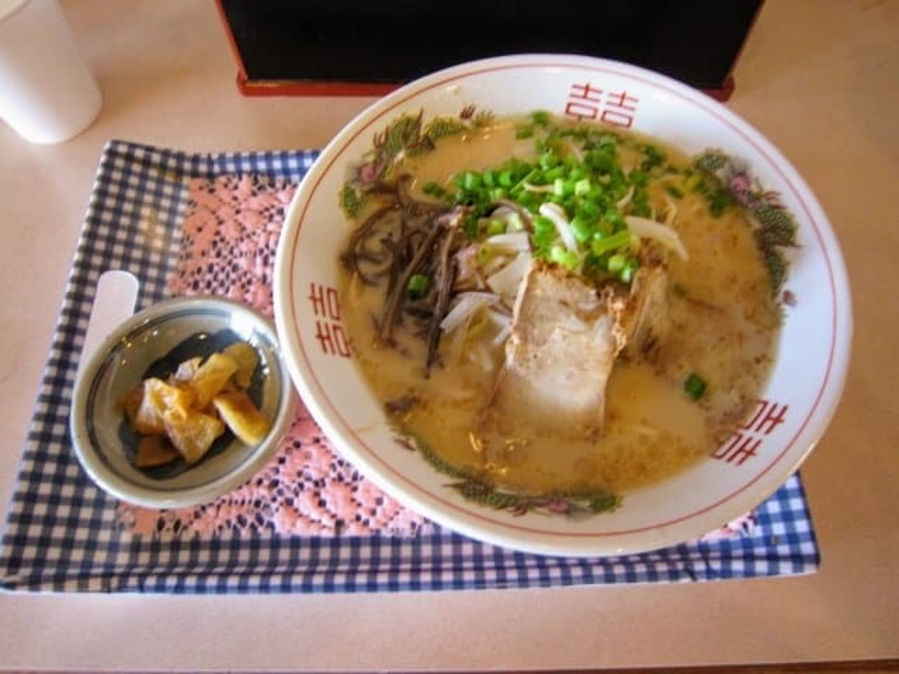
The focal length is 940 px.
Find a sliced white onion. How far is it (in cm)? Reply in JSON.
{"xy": [658, 233], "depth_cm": 36.4}
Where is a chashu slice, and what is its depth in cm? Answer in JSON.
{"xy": [554, 361], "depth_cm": 33.7}
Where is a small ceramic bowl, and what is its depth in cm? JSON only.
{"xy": [160, 353], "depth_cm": 38.0}
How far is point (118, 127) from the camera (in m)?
0.483
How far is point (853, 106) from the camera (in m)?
0.492
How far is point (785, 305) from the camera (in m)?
0.362
